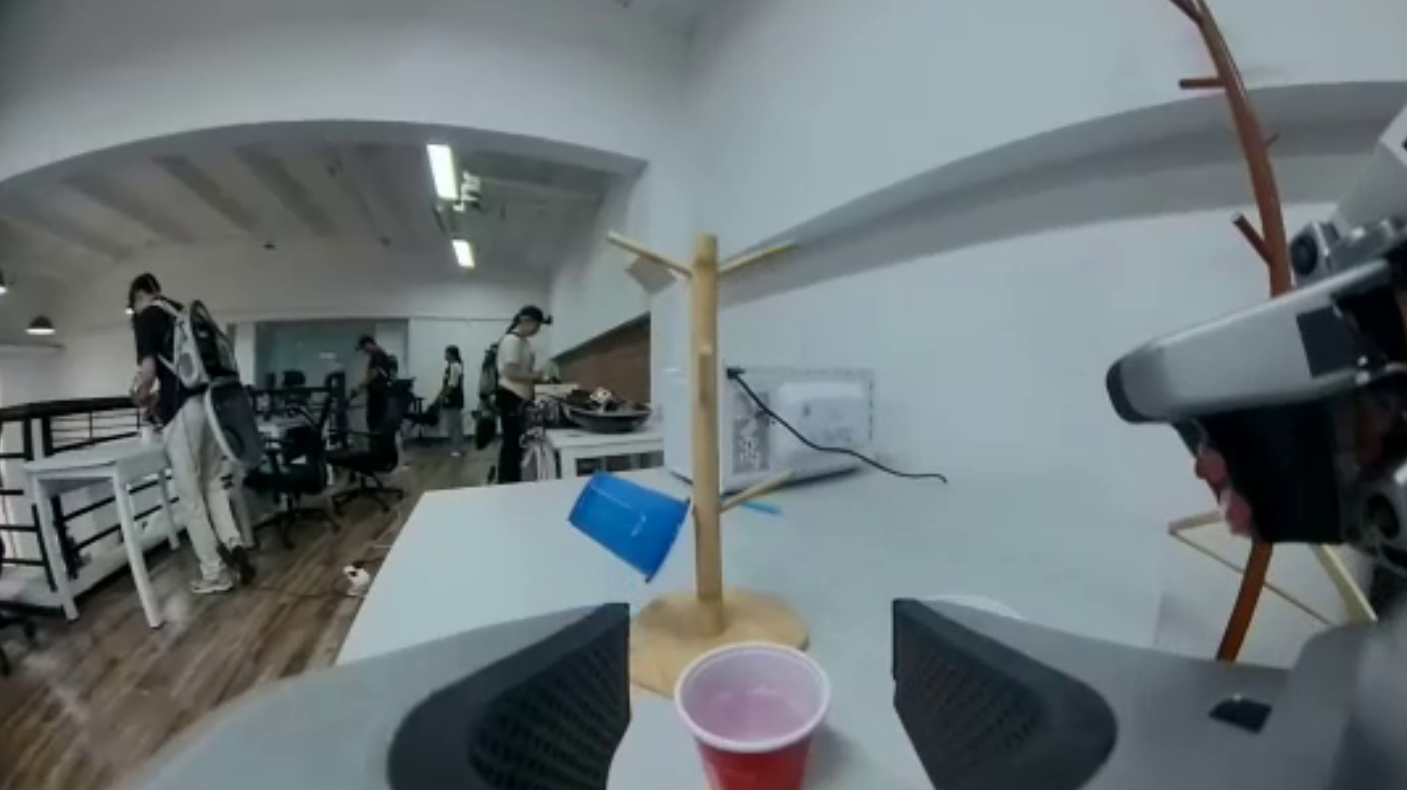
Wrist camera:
Operator: How far away does the red cup at <752, 704> sit from the point where this was shot?
Robot: 19.3 cm.
Operator: How far from the camera would you say the blue cup at <623, 517> is?
Robot: 26.7 cm.
Operator: what length is the blue cup at <623, 517>
Robot: 7.3 cm.
Operator: The red cup at <752, 704> and the blue cup at <623, 517>: distance?
Robot: 14.9 cm.
